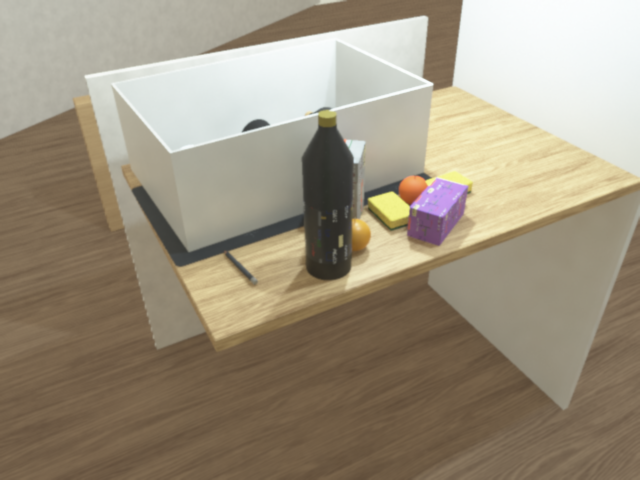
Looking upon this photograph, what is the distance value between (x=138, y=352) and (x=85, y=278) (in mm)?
535

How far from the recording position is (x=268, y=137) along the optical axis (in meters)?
1.104

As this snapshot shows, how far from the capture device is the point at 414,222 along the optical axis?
3.764ft

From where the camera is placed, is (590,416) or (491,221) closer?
(491,221)

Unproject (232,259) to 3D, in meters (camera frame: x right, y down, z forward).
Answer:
(-0.169, 0.038, 1.105)

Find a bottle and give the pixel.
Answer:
[328, 201]

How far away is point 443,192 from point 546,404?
1.036m

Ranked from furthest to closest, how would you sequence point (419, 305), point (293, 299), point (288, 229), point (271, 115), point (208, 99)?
point (419, 305) → point (271, 115) → point (208, 99) → point (288, 229) → point (293, 299)

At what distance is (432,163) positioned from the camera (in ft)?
4.668

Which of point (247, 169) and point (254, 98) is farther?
point (254, 98)

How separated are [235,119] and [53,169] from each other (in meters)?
2.097

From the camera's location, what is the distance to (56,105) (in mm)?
3755

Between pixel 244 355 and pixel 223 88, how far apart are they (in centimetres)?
99.6

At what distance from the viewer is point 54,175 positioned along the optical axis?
3119mm

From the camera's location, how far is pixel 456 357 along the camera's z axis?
201.6cm

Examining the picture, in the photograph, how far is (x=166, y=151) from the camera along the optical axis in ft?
3.388

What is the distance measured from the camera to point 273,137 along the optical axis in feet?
3.641

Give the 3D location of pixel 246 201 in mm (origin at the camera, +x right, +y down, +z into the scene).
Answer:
(-148, -78, 1153)

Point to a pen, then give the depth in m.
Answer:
(241, 268), 1.082 m
